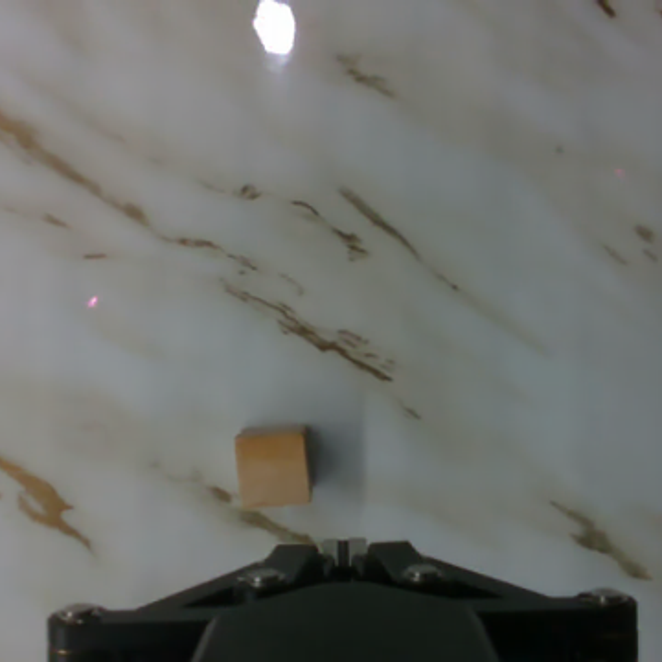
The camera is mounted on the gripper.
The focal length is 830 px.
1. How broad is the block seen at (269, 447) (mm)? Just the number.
29
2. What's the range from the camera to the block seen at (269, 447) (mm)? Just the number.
349
